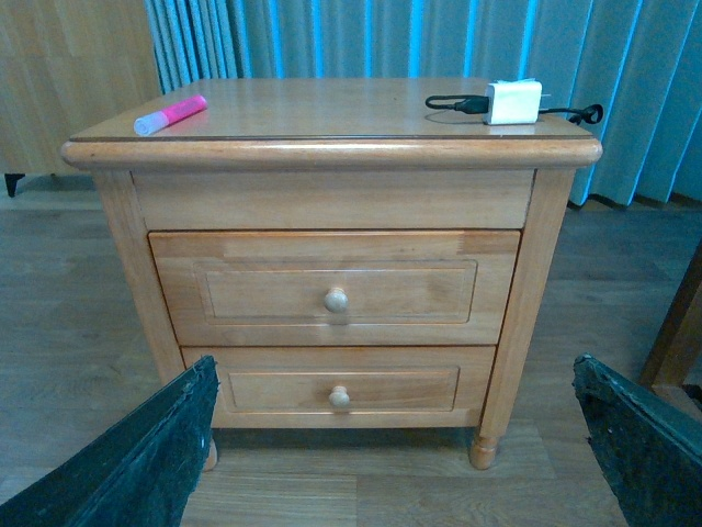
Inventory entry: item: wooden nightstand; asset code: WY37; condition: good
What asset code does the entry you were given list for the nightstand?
The asset code listed for the nightstand is WY37.

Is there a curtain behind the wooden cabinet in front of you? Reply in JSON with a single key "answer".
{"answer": "yes"}

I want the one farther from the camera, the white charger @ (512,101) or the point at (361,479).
the point at (361,479)

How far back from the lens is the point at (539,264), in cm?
46.0 cm

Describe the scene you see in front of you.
A light wooden cabinet with round knobs stands on a grey wood-look floor, in front of a blue-green curtain. On its top are a pink marker-like tube with a pale end and a small white block with a black cable. Two dark gripper fingers reach in from the lower corners of the view.

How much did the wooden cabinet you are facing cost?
I can't tell what the cabinet cost from a photo.

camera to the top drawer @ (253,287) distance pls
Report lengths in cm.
46.9 cm

